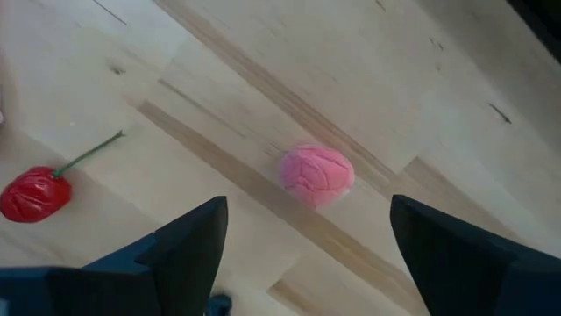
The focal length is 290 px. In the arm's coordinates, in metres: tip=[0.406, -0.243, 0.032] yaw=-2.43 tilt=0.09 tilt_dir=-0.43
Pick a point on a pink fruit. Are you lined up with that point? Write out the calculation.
Pink fruit: pixel (316, 169)
Going straight down, the gripper lands at: (312, 187)
Error right in the picture ≈ 0.002 m
Error up in the picture ≈ 0.009 m
Picture right, in the arm's axes = (cos(yaw), sin(yaw)) = (cos(-2.43), sin(-2.43)) = (-0.757, -0.653)
Picture up, in the arm's axes = (-sin(yaw), cos(yaw)) = (0.653, -0.757)
Move = error right * picture right + error up * picture up = 0.002 * (-0.757, -0.653) + 0.009 * (0.653, -0.757) = (0.004, -0.008) m
Goal = tip + move = (0.406, -0.243) + (0.004, -0.008) = (0.410, -0.251) m
Length of the move = sqrt(0.004^2 + (-0.008)^2) = 0.009 m
Lined up (within 0.02 m)? 0.009 < 0.02, so yes
